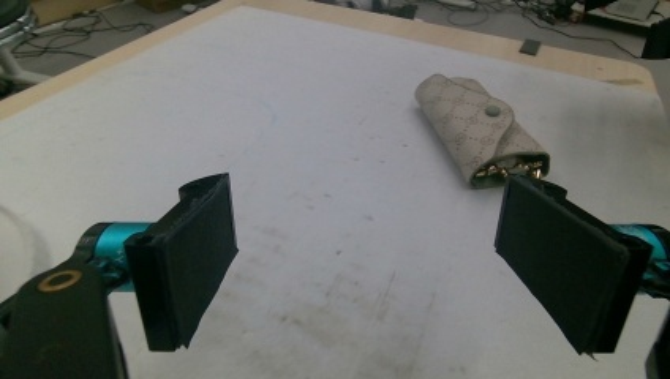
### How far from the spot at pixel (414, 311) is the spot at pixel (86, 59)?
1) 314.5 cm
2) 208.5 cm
2) 208.5 cm

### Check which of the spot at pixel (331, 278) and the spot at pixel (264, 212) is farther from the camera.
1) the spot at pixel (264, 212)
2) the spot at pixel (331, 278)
1) the spot at pixel (264, 212)

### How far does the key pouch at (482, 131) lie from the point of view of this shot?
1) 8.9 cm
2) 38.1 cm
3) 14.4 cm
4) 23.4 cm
4) 23.4 cm

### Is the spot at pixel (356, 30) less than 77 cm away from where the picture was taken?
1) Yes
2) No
1) Yes

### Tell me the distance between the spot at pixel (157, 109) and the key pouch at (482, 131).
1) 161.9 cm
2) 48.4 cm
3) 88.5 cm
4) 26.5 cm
4) 26.5 cm

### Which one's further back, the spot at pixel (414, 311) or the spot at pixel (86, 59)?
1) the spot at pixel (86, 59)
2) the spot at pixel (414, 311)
1) the spot at pixel (86, 59)

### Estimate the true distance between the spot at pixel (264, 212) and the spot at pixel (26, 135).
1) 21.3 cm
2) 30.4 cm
1) 21.3 cm

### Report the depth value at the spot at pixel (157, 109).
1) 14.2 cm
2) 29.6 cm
2) 29.6 cm

